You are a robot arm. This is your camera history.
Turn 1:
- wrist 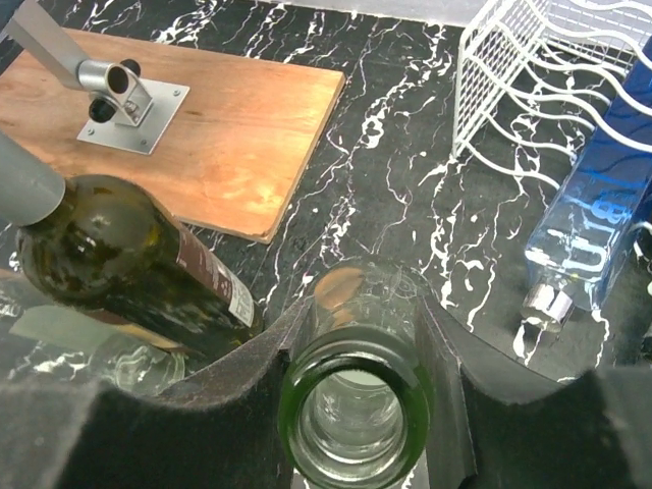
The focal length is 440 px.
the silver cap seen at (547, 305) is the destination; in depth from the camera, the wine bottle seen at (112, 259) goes farther
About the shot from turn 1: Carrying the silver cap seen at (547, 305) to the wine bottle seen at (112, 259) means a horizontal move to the left in the frame.
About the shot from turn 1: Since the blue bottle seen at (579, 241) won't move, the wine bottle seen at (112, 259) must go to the right in the image to meet it.
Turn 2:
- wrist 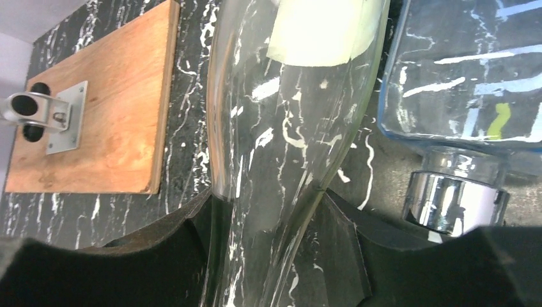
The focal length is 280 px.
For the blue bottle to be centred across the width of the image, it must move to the left.
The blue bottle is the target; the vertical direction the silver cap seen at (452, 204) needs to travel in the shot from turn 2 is up.
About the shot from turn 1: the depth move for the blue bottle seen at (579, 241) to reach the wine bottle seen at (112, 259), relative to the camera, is closer
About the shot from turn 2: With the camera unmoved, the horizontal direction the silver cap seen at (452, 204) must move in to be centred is left.
